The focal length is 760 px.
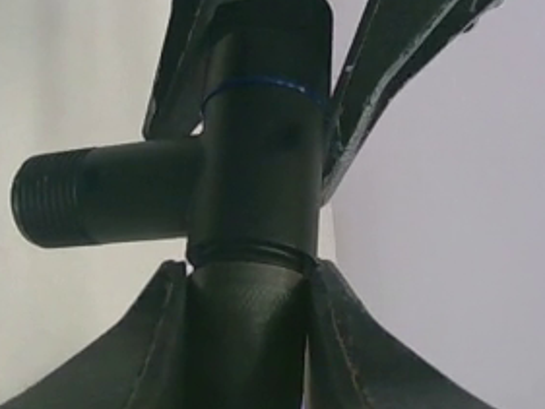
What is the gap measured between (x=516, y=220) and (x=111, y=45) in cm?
42.8

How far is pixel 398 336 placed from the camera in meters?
0.730

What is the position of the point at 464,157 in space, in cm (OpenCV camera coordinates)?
(18.7, -4.6, 74.1)

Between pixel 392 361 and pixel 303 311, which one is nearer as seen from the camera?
pixel 392 361

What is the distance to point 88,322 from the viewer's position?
0.380 metres

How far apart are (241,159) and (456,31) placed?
0.286 ft

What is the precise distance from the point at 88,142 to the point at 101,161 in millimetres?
265

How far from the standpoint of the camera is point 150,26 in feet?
1.626

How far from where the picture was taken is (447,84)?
766 mm

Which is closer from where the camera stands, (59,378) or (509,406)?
(59,378)

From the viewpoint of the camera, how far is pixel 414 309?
0.729 m

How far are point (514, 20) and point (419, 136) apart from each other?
147 mm

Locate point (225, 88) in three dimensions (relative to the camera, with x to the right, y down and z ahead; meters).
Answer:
(-0.009, -0.022, 0.140)

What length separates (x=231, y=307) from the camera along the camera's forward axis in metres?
0.127

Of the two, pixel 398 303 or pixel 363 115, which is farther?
pixel 398 303

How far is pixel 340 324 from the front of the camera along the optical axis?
0.108 metres

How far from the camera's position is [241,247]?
13.0 centimetres
